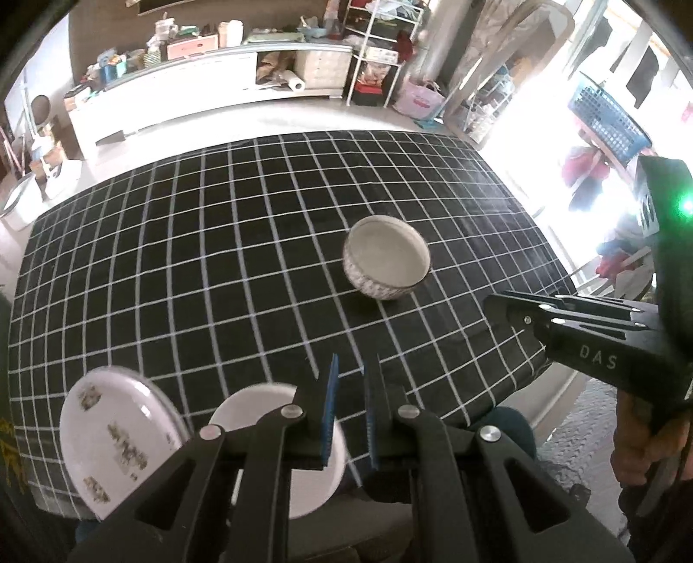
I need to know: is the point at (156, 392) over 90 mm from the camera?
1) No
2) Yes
2
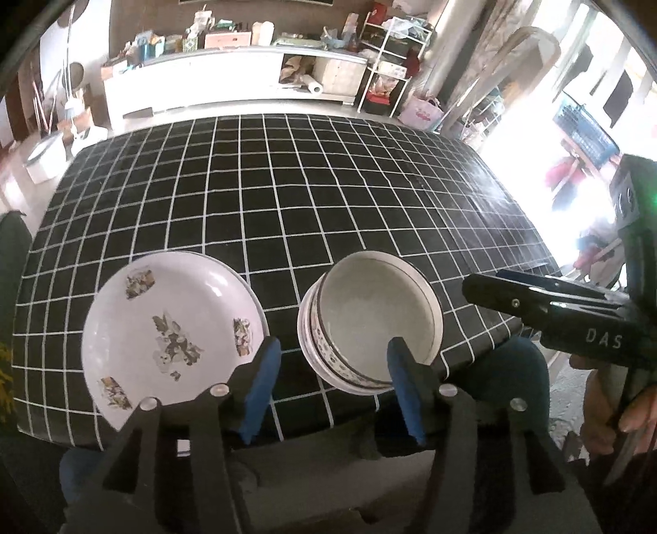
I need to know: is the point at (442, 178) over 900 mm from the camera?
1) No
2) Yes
1
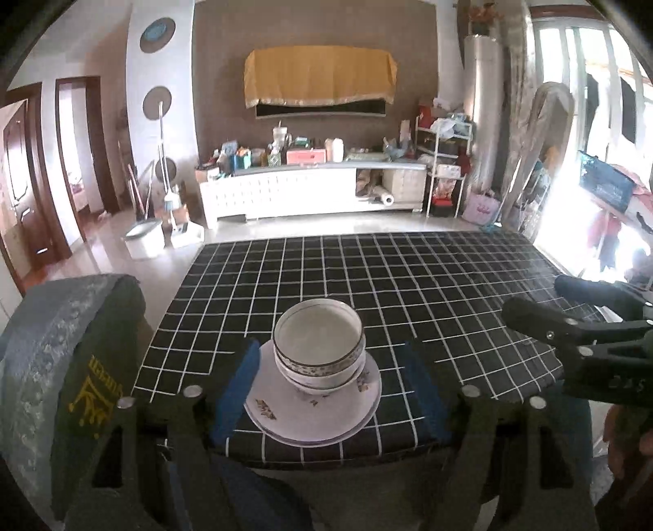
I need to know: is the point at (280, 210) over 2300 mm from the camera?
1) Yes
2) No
2
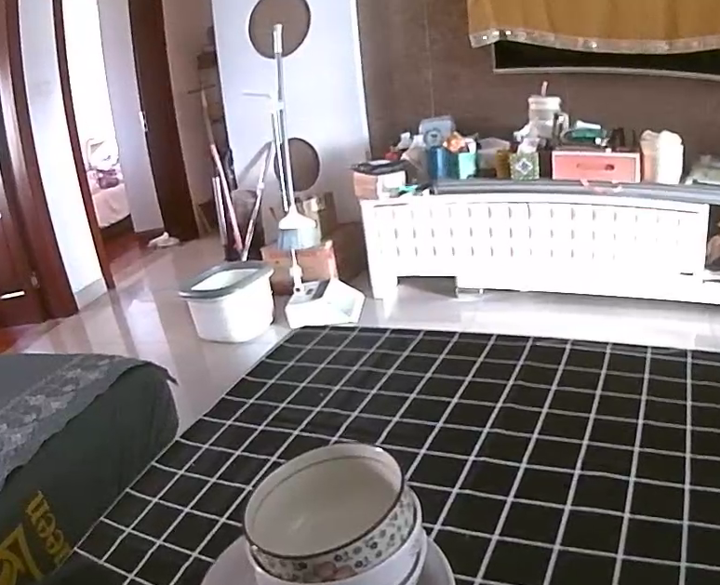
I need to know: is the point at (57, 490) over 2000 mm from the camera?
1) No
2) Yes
1
